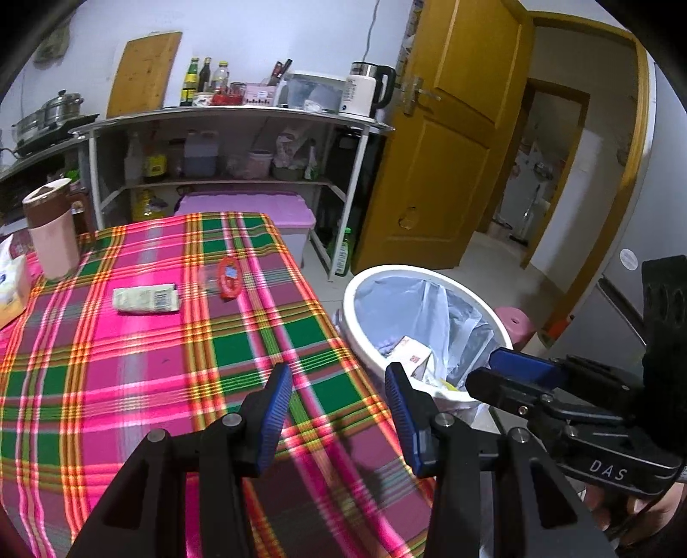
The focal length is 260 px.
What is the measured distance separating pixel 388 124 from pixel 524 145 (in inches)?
99.51

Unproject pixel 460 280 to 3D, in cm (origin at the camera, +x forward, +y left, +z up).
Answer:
(155.7, -75.9, 12.6)

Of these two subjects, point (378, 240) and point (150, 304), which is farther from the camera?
point (378, 240)

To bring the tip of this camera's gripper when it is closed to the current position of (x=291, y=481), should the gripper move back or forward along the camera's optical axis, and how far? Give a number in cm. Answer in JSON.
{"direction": "forward", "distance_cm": 2.3}

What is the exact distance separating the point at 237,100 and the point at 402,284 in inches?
37.17

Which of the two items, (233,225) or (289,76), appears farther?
(289,76)

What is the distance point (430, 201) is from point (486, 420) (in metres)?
1.021

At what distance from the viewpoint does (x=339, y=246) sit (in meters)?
1.120

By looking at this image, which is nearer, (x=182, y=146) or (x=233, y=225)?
(x=233, y=225)

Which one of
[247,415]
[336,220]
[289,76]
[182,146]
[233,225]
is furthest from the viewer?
[336,220]

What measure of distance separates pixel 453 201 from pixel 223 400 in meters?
1.421

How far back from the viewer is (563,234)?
169.0 cm

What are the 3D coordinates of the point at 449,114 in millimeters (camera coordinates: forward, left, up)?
(890, -487, 828)

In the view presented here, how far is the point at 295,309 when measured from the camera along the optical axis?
0.960 feet

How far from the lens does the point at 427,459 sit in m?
0.065

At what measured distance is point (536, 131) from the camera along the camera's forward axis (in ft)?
6.542

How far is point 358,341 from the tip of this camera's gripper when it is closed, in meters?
0.136

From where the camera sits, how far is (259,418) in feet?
0.264

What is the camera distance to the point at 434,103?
0.830m

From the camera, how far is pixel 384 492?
0.517ft

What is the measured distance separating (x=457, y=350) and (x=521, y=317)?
37.25 inches

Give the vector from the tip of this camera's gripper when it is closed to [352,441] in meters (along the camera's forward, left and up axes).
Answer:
(0.058, -0.010, -0.077)

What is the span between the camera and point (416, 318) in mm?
433

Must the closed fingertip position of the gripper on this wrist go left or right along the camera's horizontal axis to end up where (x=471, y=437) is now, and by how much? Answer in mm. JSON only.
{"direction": "right", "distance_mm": 40}

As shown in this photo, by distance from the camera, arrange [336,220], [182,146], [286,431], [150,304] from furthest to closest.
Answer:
1. [336,220]
2. [182,146]
3. [150,304]
4. [286,431]

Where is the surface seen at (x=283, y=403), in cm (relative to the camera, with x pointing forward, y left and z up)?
(10.2, 2.4, -4.3)

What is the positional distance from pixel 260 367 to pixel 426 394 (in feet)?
0.561
